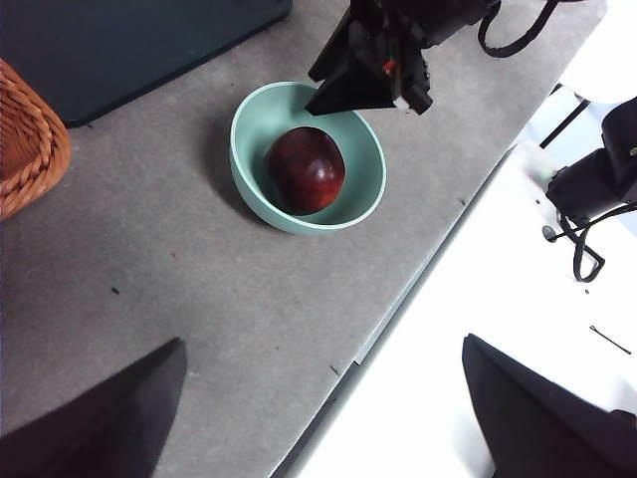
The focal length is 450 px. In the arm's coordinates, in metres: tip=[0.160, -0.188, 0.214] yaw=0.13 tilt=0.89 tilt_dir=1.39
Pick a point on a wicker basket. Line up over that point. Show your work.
Wicker basket: at (25, 139)
Going straight down, the gripper lands at: (219, 420)
Error right in the picture ≈ -0.130 m
Error up in the picture ≈ 0.135 m
Picture right, in the arm's axes = (cos(yaw), sin(yaw)) = (cos(0.13), sin(0.13)) = (0.992, 0.130)
Picture up, in the arm's axes = (-sin(yaw), cos(yaw)) = (-0.130, 0.992)
Move = error right × picture right + error up × picture up = -0.130 × (0.992, 0.130) + 0.135 × (-0.130, 0.992) = (-0.147, 0.117) m
Target = tip + move = (0.160, -0.188) + (-0.147, 0.117) = (0.013, -0.071) m
Length of the move = √((-0.147)² + 0.117²) = 0.188 m
Already lined up (within 0.02 m)? 0.188 ≥ 0.02, so no
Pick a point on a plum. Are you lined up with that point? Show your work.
Plum: at (306, 169)
Going straight down, the gripper lands at: (219, 420)
Error right in the picture ≈ 0.035 m
Error up in the picture ≈ 0.158 m
Picture right, in the arm's axes = (cos(yaw), sin(yaw)) = (cos(0.13), sin(0.13)) = (0.992, 0.130)
Picture up, in the arm's axes = (-sin(yaw), cos(yaw)) = (-0.130, 0.992)
Move = error right × picture right + error up × picture up = 0.035 × (0.992, 0.130) + 0.158 × (-0.130, 0.992) = (0.014, 0.161) m
Target = tip + move = (0.160, -0.188) + (0.014, 0.161) = (0.174, -0.027) m
Length of the move = √(0.014² + 0.161²) = 0.162 m
Lined up (within 0.02 m)? 0.162 ≥ 0.02, so no
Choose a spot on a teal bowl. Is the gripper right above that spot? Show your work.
Teal bowl: at (271, 105)
Going straight down, the gripper lands at: (219, 420)
Error right in the picture ≈ 0.010 m
Error up in the picture ≈ 0.220 m
Picture right, in the arm's axes = (cos(yaw), sin(yaw)) = (cos(0.13), sin(0.13)) = (0.992, 0.130)
Picture up, in the arm's axes = (-sin(yaw), cos(yaw)) = (-0.130, 0.992)
Move = error right × picture right + error up × picture up = 0.010 × (0.992, 0.130) + 0.220 × (-0.130, 0.992) = (-0.019, 0.220) m
Target = tip + move = (0.160, -0.188) + (-0.019, 0.220) = (0.141, 0.032) m
Length of the move = √((-0.019)² + 0.220²) = 0.221 m
Lined up (within 0.02 m)? 0.221 ≥ 0.02, so no
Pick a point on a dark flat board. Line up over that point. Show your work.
Dark flat board: at (130, 41)
Going straight down, the gripper lands at: (219, 420)
Error right in the picture ≈ -0.099 m
Error up in the picture ≈ 0.273 m
Picture right, in the arm's axes = (cos(yaw), sin(yaw)) = (cos(0.13), sin(0.13)) = (0.992, 0.130)
Picture up, in the arm's axes = (-sin(yaw), cos(yaw)) = (-0.130, 0.992)
Move = error right × picture right + error up × picture up = -0.099 × (0.992, 0.130) + 0.273 × (-0.130, 0.992) = (-0.134, 0.258) m
Target = tip + move = (0.160, -0.188) + (-0.134, 0.258) = (0.026, 0.070) m
Length of the move = √((-0.134)² + 0.258²) = 0.291 m
Already lined up (within 0.02 m)? 0.291 ≥ 0.02, so no
